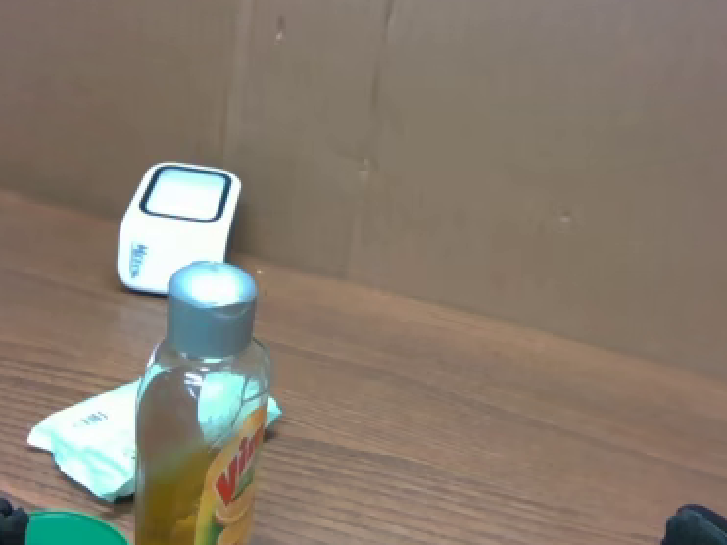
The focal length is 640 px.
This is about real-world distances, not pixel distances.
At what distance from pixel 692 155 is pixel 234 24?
1.404 feet

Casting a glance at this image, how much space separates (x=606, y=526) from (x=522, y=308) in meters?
0.27

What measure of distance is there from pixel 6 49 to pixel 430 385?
58.0 centimetres

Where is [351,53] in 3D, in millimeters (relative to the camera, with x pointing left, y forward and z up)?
(11, 589, 199)

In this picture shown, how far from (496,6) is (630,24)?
10.8 cm

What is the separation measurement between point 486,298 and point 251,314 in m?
0.43

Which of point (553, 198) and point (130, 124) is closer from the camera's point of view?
point (553, 198)

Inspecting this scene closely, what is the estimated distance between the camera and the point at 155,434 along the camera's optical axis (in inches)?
8.89

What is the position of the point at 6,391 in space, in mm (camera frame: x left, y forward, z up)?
(228, 401, -76)

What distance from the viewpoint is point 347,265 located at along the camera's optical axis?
0.66 meters

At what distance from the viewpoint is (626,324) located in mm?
601

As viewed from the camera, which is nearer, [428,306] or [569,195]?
[569,195]

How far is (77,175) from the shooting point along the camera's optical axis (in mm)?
714

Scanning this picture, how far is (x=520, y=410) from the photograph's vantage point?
0.48m

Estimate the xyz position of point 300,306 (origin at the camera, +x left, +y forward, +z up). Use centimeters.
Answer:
(5.7, 58.3, -3.2)

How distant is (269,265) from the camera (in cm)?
66.0

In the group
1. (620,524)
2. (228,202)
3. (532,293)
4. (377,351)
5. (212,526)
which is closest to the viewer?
(212,526)

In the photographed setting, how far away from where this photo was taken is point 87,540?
0.21m

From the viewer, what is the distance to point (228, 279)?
22.3 cm

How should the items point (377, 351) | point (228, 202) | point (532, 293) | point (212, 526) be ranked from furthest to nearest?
1. point (532, 293)
2. point (228, 202)
3. point (377, 351)
4. point (212, 526)

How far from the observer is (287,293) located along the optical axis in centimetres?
60.5

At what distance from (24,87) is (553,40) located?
0.55 metres

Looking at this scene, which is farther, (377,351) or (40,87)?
(40,87)
